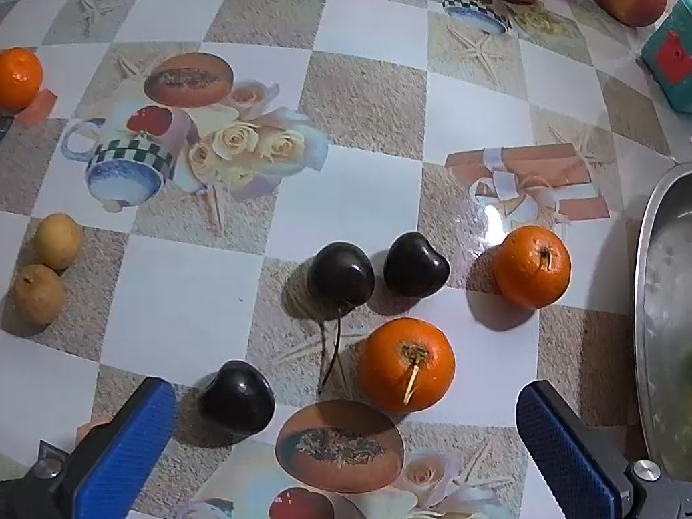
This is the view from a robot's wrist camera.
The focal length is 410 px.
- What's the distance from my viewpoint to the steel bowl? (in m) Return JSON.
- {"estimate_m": 0.201}
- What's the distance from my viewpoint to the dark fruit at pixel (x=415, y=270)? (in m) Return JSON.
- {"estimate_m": 0.163}
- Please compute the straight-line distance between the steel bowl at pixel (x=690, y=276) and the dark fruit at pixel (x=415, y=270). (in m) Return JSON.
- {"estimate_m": 0.206}
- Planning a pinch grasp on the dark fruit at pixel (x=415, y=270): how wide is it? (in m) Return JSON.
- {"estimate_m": 0.026}
